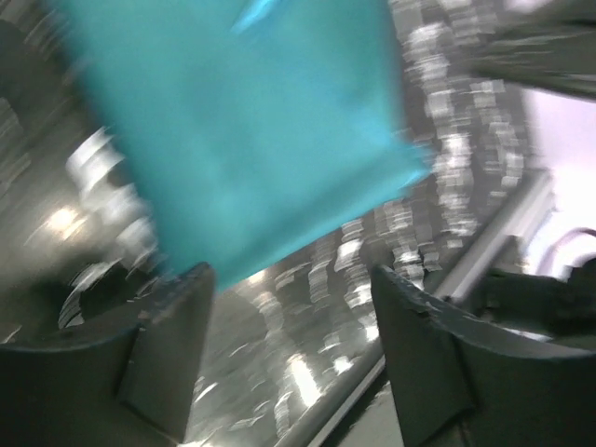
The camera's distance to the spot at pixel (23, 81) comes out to 142 mm.
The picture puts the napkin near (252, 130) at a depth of 208 mm.
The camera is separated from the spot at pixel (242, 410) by 208 mm.
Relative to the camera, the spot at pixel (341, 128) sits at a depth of 251 mm.
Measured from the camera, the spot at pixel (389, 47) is 300 mm away.
